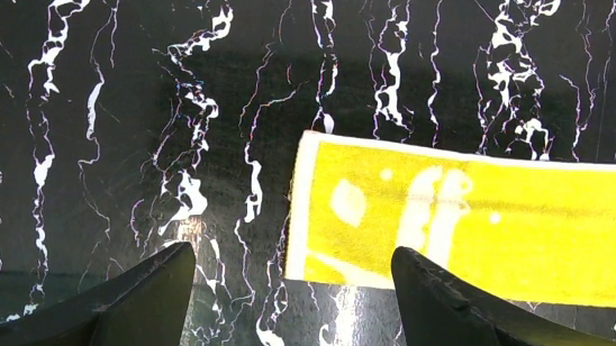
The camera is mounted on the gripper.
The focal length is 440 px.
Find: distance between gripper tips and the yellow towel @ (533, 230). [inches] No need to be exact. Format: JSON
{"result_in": 12}
